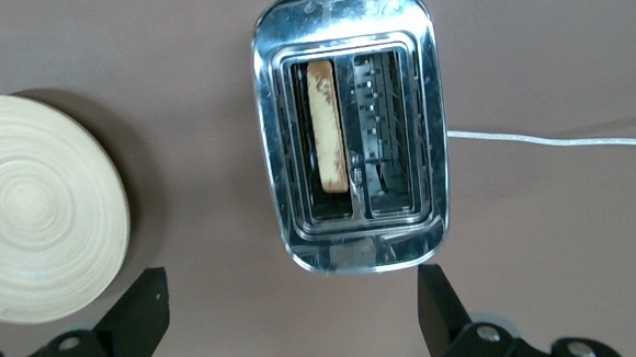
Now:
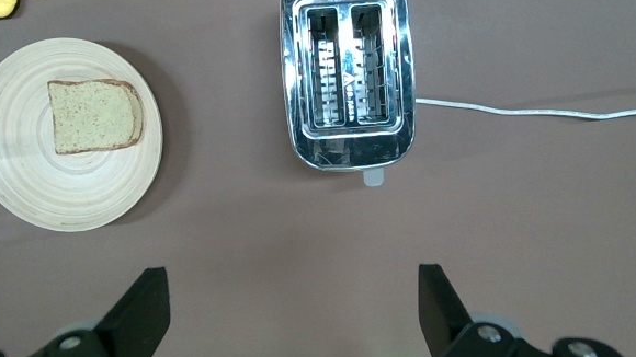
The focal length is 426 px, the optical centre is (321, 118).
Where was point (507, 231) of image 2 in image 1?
[556, 281]
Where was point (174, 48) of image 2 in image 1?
[132, 84]
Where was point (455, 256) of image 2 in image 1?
[493, 312]
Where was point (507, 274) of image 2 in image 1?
[556, 328]
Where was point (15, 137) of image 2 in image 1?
out of view
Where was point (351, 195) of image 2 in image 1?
hidden
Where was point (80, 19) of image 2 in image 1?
[9, 54]
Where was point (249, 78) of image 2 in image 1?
[229, 116]
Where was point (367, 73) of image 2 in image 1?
[381, 137]
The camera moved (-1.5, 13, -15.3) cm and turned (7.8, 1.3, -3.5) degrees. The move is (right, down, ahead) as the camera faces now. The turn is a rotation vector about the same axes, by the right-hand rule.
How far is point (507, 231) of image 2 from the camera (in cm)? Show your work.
In image 1: (556, 281)
Lens distortion: small
With the camera's turn undone = (556, 281) rotated by (-7.8, -1.3, 3.5) degrees = (546, 364)
Shift in y = 364 - 231 = 133 px
Pixels from centre = 364 - 118 = 246 px
Depth = (focal length * move down - pixels from centre * move ahead) / shift = (426 * 13 - 246 * (-15.3)) / 133 = (5538 - (-3763.8)) / 133 = 9301.8 / 133 = 69.9 cm
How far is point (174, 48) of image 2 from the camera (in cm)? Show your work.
In image 1: (132, 84)
Lens distortion: small
With the camera's turn undone = (132, 84) rotated by (-7.8, -1.3, 3.5) degrees = (122, 130)
Shift in y = 130 - 48 = 82 px
Pixels from centre = 130 - 118 = 12 px
Depth = (focal length * move down - pixels from centre * move ahead) / shift = (426 * 13 - 12 * (-15.3)) / 82 = (5538 - (-183.6)) / 82 = 5721.6 / 82 = 69.8 cm
